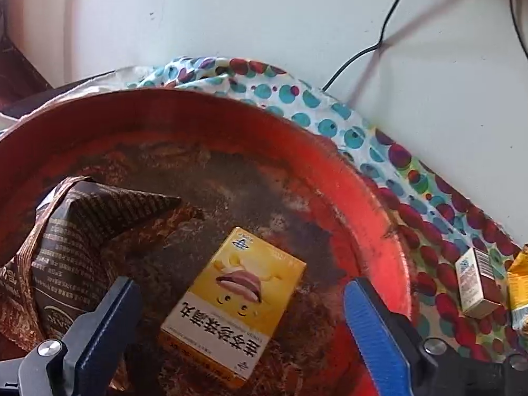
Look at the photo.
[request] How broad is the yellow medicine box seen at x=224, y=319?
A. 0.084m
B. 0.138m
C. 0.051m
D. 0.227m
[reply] C
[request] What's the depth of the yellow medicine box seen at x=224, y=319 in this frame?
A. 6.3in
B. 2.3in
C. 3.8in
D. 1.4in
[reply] A
